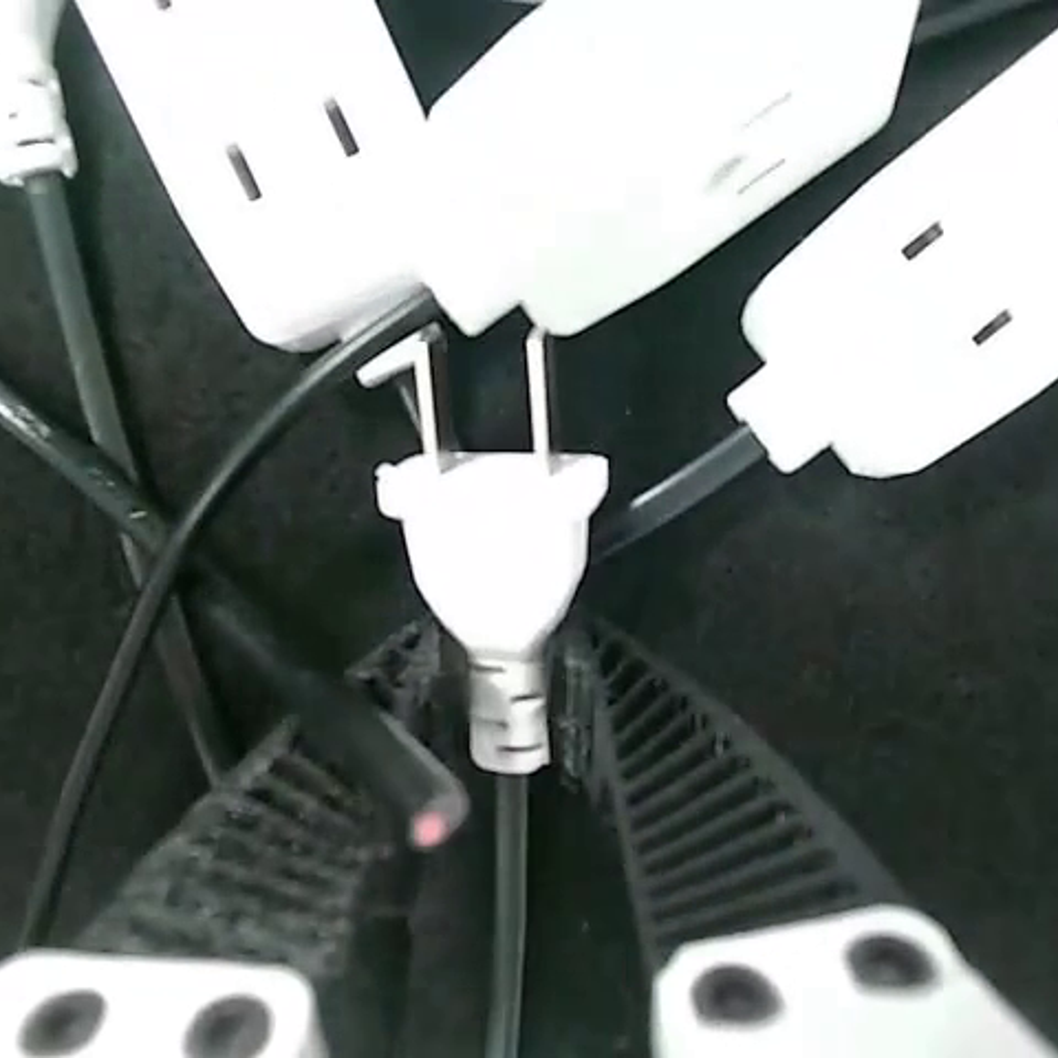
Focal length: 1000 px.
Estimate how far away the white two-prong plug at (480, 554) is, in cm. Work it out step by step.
Real size ≈ 2.1 cm
Edge pixels: (414, 579), (594, 512)
Apparent size = √((594 - 414)² + (579 - 512)²) = 192 px
Depth = focal length · real size / apparent size = 1000 · 2.1 / 192 = 10.9 cm
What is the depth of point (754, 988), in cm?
7.6
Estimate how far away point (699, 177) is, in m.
0.104
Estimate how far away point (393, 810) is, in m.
0.095
